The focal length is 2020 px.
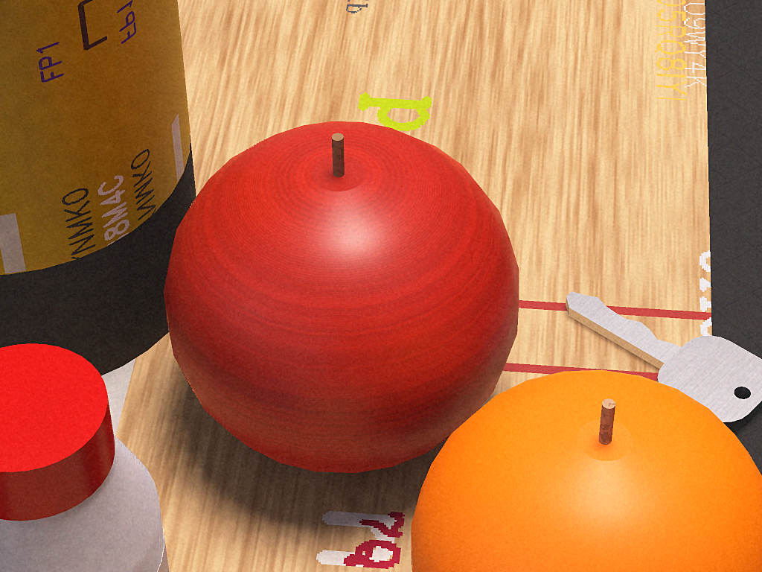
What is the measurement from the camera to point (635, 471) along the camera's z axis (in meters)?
0.379

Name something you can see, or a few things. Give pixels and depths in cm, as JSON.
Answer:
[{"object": "key", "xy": [687, 366], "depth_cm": 48.6}]

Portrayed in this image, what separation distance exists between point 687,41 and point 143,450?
21.0cm

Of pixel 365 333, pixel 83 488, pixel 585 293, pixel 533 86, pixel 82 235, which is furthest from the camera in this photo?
pixel 533 86

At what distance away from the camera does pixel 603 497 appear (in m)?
0.376

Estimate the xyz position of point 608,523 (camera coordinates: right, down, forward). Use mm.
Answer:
(42, 44, 374)

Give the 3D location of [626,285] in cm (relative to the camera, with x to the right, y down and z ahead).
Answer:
(6.2, 0.0, 51.1)

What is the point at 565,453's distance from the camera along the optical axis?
15.06 inches

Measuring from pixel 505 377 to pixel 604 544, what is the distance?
11.9 cm

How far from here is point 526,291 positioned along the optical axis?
510 millimetres

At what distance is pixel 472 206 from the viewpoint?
438 mm

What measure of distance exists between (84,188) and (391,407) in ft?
0.282

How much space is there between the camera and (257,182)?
433 millimetres

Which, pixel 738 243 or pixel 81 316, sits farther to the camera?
pixel 738 243

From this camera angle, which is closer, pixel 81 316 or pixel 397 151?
pixel 397 151

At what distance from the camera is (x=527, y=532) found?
0.376m

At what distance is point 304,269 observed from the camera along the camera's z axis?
41.9 centimetres

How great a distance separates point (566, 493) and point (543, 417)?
0.019m
